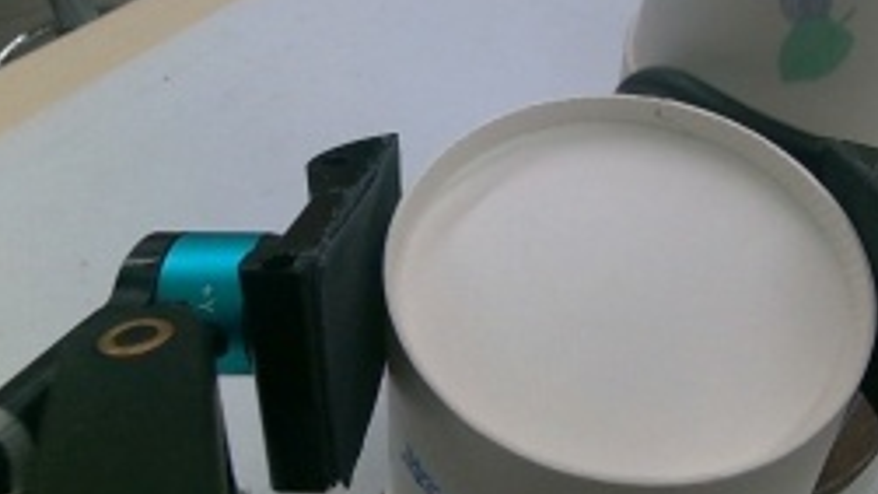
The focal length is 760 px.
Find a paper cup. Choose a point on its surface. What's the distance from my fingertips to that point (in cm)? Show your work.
Where the fingertips would meet: at (603, 236), depth ≈ 11.4 cm
Paper cup: at (627, 282), depth ≈ 8.6 cm
Ahead = object depth − fingertip depth = 8.6 − 11.4 = -2.8 cm
Right of the fingertips ≈ 0.0 cm
Down from the fingertips ≈ 0.3 cm
Total distance = √(ahead² + right² + down²) = √((-2.8)² + 0.0² + 0.3²) = 2.8 cm
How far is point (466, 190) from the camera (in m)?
0.10
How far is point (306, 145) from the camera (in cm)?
31.3
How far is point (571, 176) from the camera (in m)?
0.10
